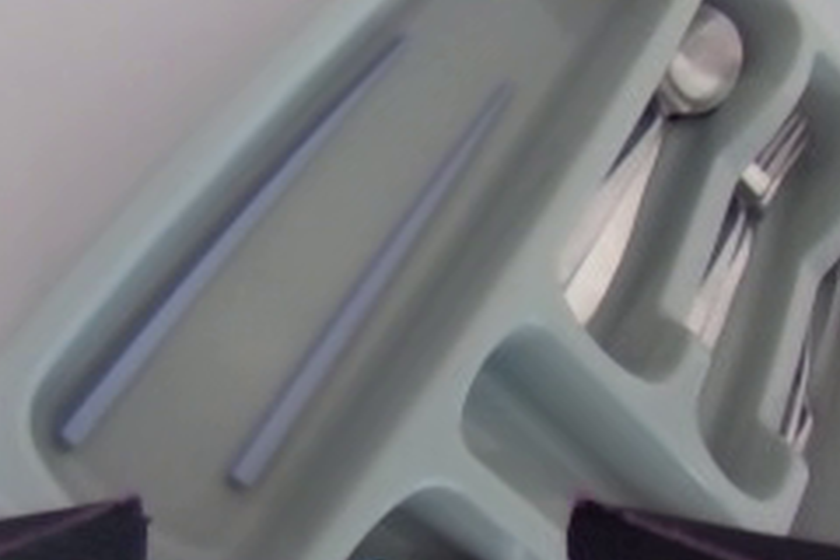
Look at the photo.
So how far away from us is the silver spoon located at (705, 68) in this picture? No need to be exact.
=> 13 inches
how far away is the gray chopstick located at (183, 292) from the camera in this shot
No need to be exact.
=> 8 inches
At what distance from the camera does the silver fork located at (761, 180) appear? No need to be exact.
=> 13 inches
